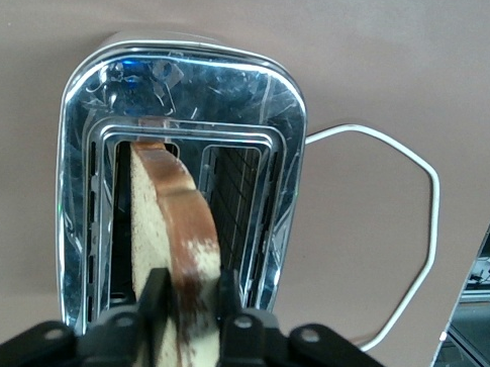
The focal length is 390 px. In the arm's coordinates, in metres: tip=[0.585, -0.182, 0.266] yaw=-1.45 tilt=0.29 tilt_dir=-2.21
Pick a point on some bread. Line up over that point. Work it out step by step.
Bread: pixel (179, 231)
Spot straight below the gripper: (196, 292)
Gap right in the picture: about -0.006 m
Gap up in the picture: about 0.028 m
Picture right, in the arm's axes = (cos(yaw), sin(yaw)) = (cos(-1.45), sin(-1.45)) = (0.121, -0.993)
Picture up, in the arm's axes = (-sin(yaw), cos(yaw)) = (0.993, 0.121)
Move = gap right * picture right + gap up * picture up = -0.006 * (0.121, -0.993) + 0.028 * (0.993, 0.121) = (0.027, 0.009) m
Goal = tip + move = (0.585, -0.182) + (0.027, 0.009) = (0.612, -0.173) m
Distance to move = sqrt(0.027^2 + 0.009^2) = 0.028 m
Lined up before the move (within 0.02 m)? 0.028 >= 0.02, so no
